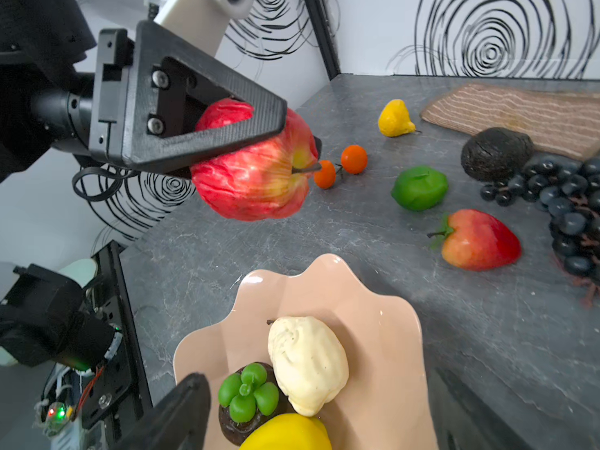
Q: How broad is the red apple at (480, 246)?
A: 0.073 metres
Q: How much distance lies between the smooth yellow lemon at (289, 448) and the peach scalloped fruit bowl at (377, 419), point to point?
A: 0.075 metres
Q: I'm trying to figure out if the smooth yellow lemon at (289, 448) or the red apple at (480, 246) is closer to the camera. Which?
A: the smooth yellow lemon
